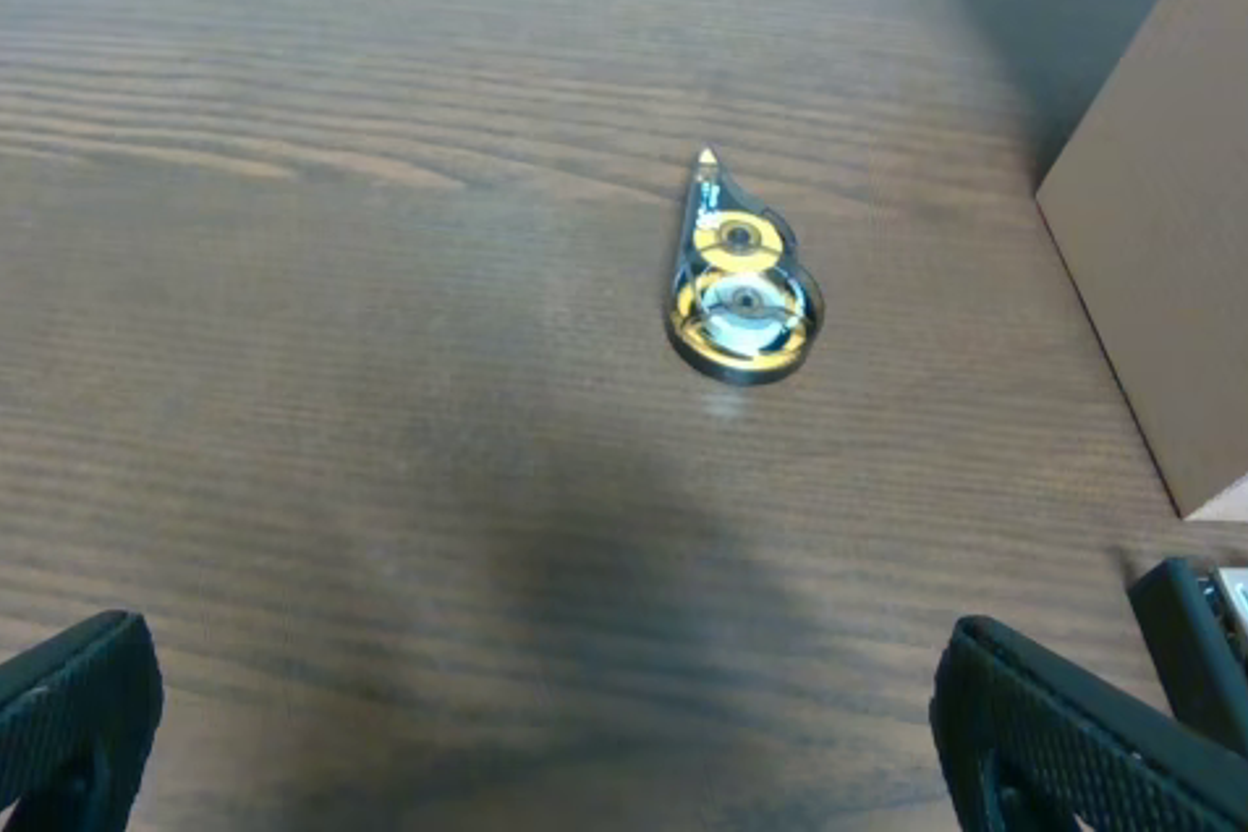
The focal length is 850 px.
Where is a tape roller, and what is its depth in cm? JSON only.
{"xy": [746, 307], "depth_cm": 25.7}
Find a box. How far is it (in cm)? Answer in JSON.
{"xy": [1204, 192], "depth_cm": 22.6}
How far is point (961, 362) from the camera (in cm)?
26.3
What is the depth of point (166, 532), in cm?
22.1
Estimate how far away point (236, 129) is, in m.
0.320
